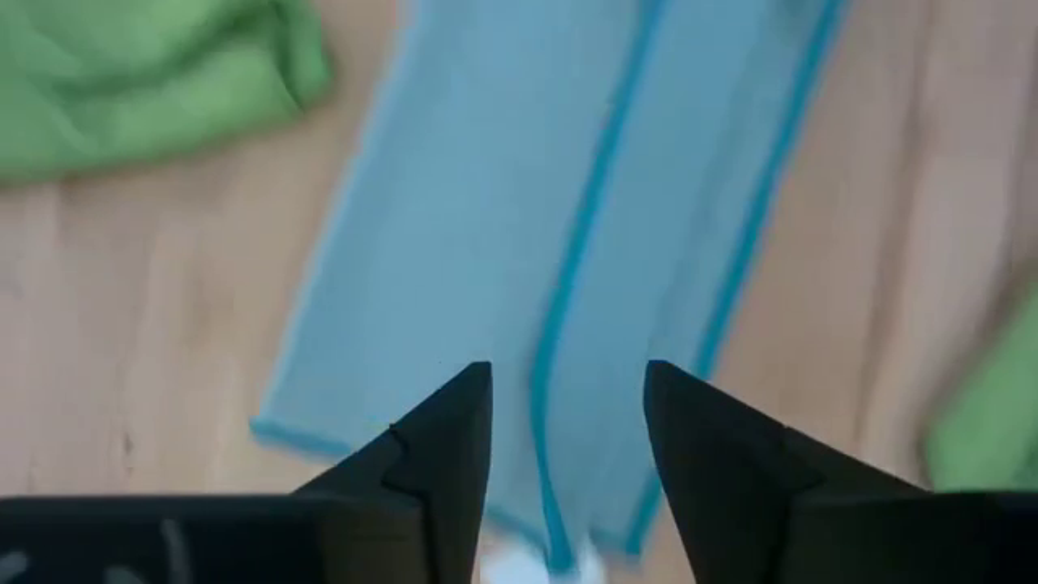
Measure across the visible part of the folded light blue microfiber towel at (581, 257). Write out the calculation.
Real size ≈ 18.2 cm
Endpoints: (352, 169), (730, 315)
Size in pixels = √((730 − 352)² + (315 − 169)²) = 405 px
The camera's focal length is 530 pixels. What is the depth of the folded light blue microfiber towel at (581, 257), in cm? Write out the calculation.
Distance = focal length × real size ÷ size in pixels = 530 × 18.2 ÷ 405 = 23.8 cm
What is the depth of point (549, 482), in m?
0.23
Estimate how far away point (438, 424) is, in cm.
7.6
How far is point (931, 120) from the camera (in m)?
0.23
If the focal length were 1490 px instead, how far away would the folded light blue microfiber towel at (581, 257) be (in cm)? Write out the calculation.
Distance = focal length × real size ÷ size in pixels = 1490 × 18.2 ÷ 405 = 67.0 cm
